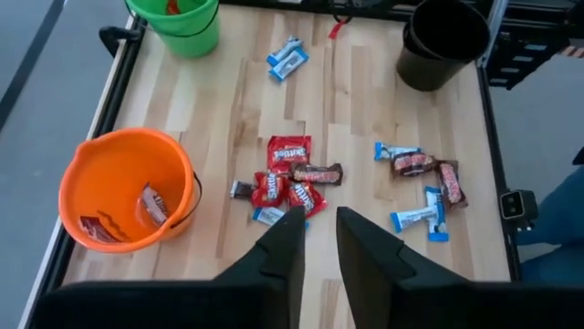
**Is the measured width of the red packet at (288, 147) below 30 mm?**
No

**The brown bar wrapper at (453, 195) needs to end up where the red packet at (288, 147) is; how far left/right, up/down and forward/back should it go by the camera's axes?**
Left 285 mm, up 84 mm, forward 37 mm

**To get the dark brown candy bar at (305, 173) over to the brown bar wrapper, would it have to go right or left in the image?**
Right

